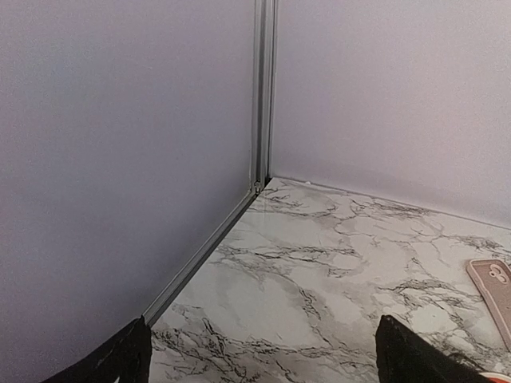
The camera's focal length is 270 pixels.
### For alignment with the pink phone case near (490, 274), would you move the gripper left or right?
Right, that's it.

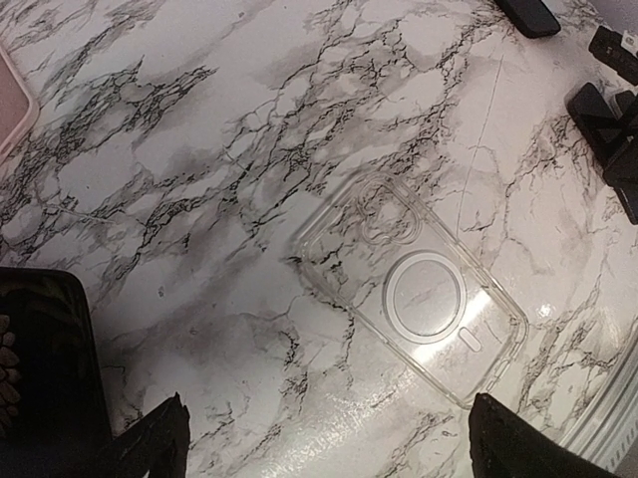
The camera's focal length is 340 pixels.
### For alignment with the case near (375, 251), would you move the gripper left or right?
Right, that's it.

